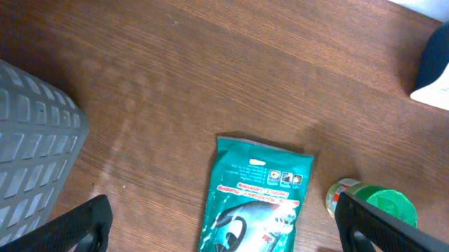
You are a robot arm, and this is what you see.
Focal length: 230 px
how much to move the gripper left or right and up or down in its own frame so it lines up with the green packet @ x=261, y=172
0.050 meters to the right and 0.122 meters down
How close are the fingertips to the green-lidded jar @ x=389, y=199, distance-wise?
0.253 meters
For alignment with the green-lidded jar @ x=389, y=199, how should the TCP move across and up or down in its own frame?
0.187 meters to the right and 0.116 meters down
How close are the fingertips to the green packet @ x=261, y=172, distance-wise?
0.224 meters
